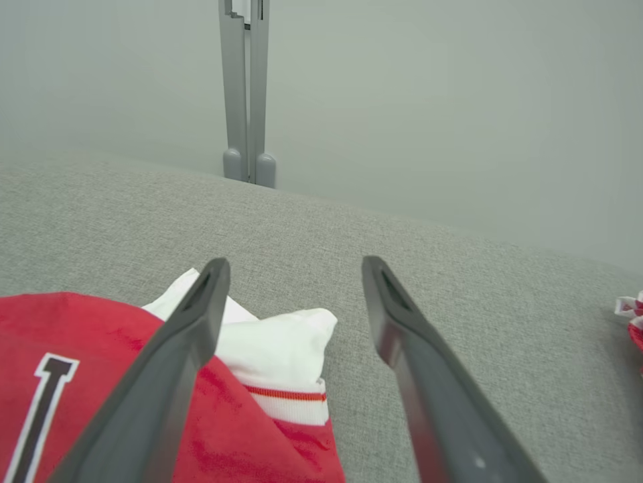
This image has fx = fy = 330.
Say the depth of the grey post @ 234,98. Use inches.
approximately 23.0 inches
I want the depth gap: how far behind pixel 235,234 is pixel 519,42? Use inches.
approximately 7.8 inches
is pixel 510,131 closer than 51 inches to the camera
yes
Find the distance between pixel 587,73 and the camera. Use inches.
approximately 19.4 inches
Depth-wise, pixel 328,194 or pixel 337,53: which comes first?
pixel 337,53
What depth would a depth sensor at the camera report for pixel 542,156? Use inches.
approximately 22.7 inches
Give me the direct distance from pixel 519,42 to the grey post @ 234,98. Use inches.
approximately 17.4 inches
